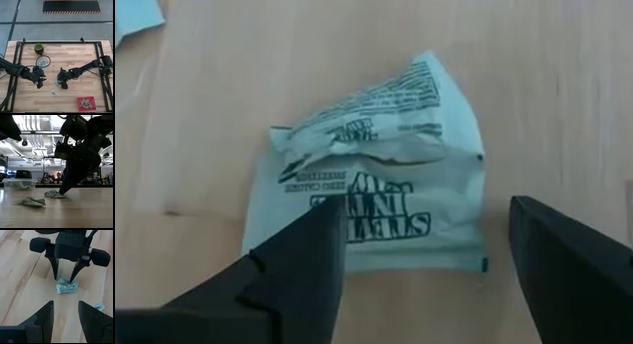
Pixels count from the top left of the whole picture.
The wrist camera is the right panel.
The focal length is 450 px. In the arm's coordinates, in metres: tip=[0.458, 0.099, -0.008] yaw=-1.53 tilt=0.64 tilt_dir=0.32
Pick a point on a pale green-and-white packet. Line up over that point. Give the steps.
Pale green-and-white packet: pixel (370, 182)
Spot straight below the gripper: (438, 220)
Offset right in the image ≈ -0.016 m
Offset up in the image ≈ 0.009 m
Image right, in the arm's axes = (cos(yaw), sin(yaw)) = (cos(-1.53), sin(-1.53)) = (0.041, -0.999)
Image up, in the arm's axes = (-sin(yaw), cos(yaw)) = (0.999, 0.041)
Move = offset right × image right + offset up × image up = -0.016 × (0.041, -0.999) + 0.009 × (0.999, 0.041) = (0.008, 0.016) m
Target = tip + move = (0.458, 0.099) + (0.008, 0.016) = (0.466, 0.115) m
Length of the move = √(0.008² + 0.016²) = 0.018 m
Lined up to begin with (within 0.02 m)? 0.018 < 0.02, so yes
